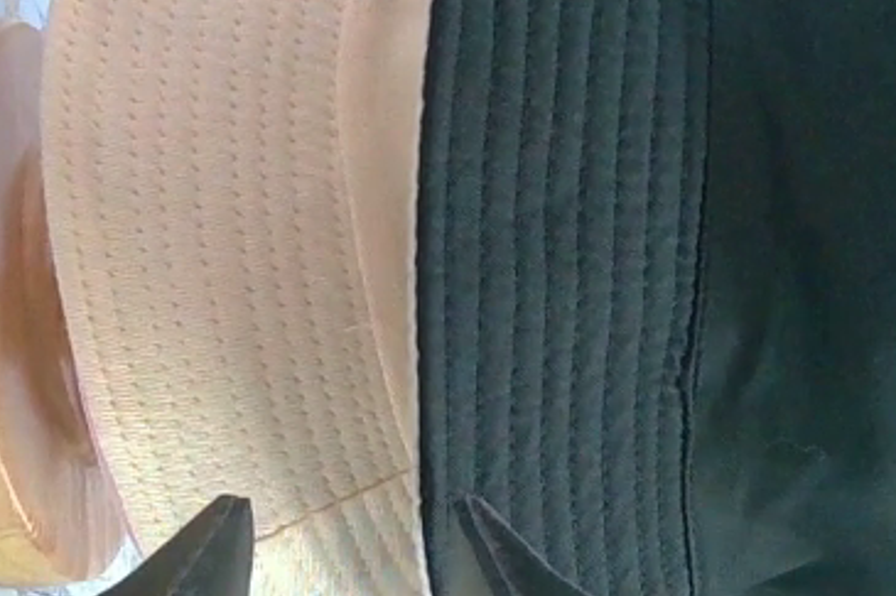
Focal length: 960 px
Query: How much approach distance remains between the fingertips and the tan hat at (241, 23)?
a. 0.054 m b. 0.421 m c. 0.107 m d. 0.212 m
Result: c
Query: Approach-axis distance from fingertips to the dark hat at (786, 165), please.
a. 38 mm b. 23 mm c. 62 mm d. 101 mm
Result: c
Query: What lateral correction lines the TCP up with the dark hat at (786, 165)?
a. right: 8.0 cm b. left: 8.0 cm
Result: a
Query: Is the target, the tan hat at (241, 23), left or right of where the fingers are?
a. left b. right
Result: a
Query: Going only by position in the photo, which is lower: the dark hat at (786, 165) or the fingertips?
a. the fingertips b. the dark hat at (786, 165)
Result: a
